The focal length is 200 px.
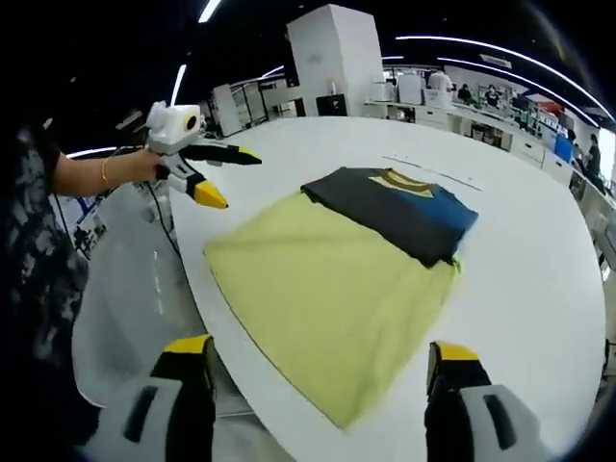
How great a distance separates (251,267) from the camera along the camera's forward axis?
28.7 cm

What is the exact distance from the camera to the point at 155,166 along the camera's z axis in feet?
0.725

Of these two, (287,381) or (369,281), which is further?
(369,281)

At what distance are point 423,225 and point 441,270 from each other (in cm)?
8.8

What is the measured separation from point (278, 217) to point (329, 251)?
0.135 metres

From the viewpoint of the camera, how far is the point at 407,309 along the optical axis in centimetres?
20.0

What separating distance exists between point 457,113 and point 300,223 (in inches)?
90.61

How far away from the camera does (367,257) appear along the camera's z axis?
0.265 m

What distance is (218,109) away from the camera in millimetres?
4373

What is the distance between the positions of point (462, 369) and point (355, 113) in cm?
294.9

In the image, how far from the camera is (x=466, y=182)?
1.231 feet

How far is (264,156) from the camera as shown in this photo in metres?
0.699

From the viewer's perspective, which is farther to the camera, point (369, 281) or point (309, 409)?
point (369, 281)

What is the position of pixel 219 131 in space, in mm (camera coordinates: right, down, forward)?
(-2856, -3384, 4737)

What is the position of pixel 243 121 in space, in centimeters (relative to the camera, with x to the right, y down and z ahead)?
(-221.0, -371.4, 489.3)

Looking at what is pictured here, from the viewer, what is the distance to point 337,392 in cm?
15.2

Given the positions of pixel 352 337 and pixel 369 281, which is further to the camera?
pixel 369 281

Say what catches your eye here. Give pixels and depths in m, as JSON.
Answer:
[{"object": "strip", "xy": [447, 176], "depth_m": 0.404}, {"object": "template", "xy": [327, 289], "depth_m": 0.240}, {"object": "garment", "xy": [395, 212], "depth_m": 0.320}]
